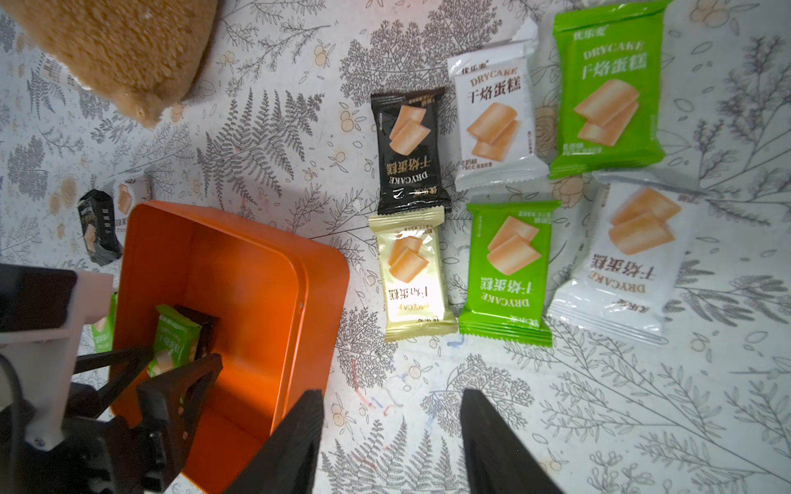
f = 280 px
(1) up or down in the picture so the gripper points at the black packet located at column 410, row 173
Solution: up
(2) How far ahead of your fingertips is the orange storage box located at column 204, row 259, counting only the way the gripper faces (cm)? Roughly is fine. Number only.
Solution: 18
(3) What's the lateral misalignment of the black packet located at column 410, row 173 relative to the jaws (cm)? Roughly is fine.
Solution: right: 1
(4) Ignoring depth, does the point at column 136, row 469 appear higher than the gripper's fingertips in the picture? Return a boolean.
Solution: false
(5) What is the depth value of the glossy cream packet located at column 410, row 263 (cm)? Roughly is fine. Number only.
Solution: 19
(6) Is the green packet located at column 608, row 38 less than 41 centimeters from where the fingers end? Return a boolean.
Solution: true
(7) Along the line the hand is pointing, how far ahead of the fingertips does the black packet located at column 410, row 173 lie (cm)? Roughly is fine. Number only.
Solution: 13
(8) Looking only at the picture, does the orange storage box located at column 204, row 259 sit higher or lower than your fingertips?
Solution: higher
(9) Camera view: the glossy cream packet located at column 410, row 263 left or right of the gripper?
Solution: right
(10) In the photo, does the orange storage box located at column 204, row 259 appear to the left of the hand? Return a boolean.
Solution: true
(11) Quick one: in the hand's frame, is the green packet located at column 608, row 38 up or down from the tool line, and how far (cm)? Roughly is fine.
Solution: up: 11
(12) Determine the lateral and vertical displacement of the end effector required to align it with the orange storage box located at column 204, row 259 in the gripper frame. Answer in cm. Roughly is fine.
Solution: left: 19, down: 5
